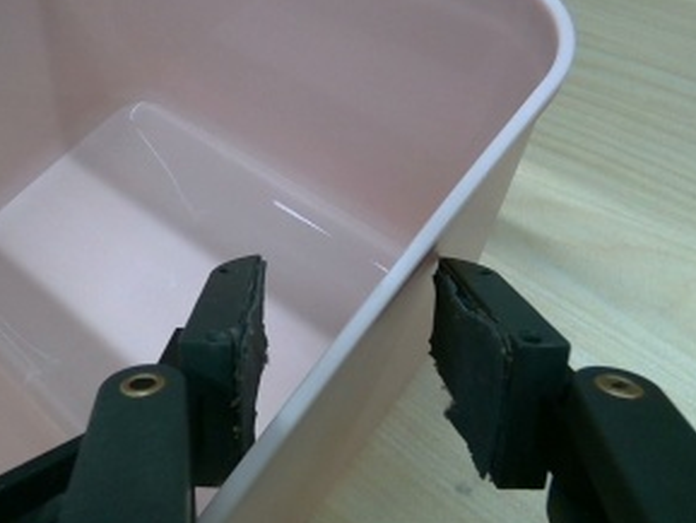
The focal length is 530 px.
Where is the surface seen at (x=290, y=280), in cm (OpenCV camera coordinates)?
(-2.5, 0.8, 22.2)

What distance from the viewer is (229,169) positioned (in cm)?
25.2

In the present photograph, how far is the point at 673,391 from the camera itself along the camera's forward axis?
0.651 ft

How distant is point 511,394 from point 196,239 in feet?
0.61

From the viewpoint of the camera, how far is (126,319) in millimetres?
216

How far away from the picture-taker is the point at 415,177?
190 millimetres

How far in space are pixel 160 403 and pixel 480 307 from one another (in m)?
0.05

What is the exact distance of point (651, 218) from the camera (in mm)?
234

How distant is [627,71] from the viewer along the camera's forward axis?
0.28 meters

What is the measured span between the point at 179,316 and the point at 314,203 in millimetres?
78

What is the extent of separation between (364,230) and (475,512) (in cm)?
11.7

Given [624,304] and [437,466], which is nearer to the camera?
[437,466]

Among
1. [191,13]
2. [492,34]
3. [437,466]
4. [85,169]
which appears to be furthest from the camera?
[85,169]

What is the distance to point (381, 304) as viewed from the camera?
2.87 inches

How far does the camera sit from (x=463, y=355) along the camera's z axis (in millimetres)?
86

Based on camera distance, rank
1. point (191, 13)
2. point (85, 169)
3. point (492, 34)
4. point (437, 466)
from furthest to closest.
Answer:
1. point (85, 169)
2. point (191, 13)
3. point (437, 466)
4. point (492, 34)

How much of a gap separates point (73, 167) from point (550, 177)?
0.23 metres

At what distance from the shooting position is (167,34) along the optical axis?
0.23m

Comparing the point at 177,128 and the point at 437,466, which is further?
the point at 177,128

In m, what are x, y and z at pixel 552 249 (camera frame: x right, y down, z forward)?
(0.086, -0.005, 0.228)

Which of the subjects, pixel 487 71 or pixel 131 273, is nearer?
pixel 487 71

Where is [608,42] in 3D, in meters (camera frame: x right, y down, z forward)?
(0.136, -0.115, 0.286)
